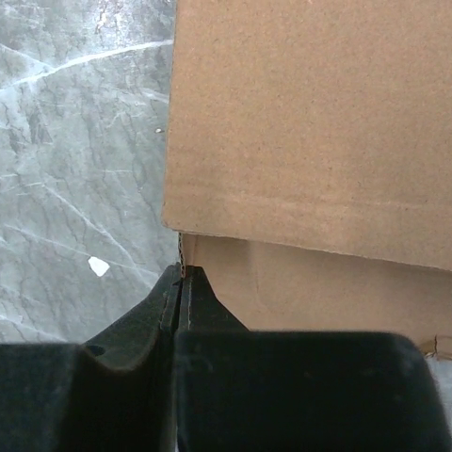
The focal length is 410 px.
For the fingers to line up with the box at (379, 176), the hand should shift 1.9 inches right.
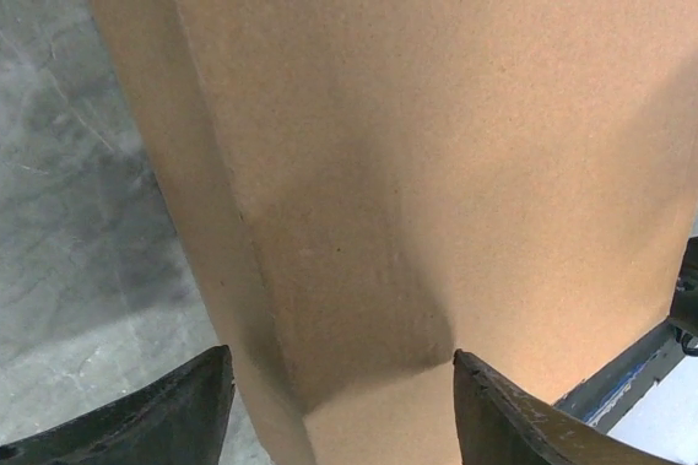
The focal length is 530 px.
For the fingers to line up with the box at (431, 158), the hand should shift 0.8 inches right.
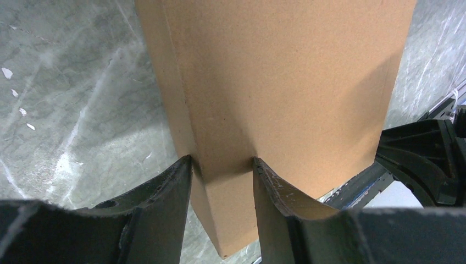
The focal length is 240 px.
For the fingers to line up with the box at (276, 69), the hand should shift 1.2 inches right.
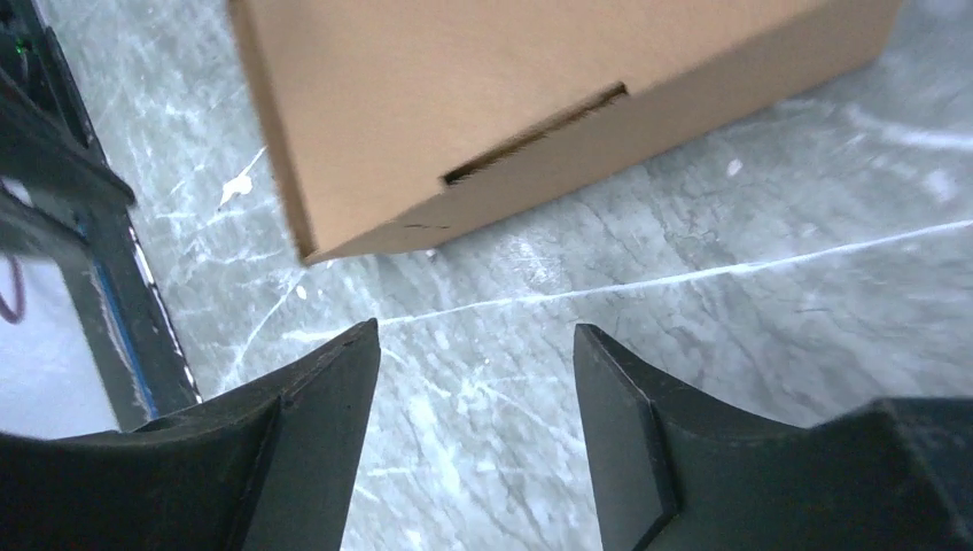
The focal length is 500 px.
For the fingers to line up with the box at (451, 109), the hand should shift 0.3 inches left.
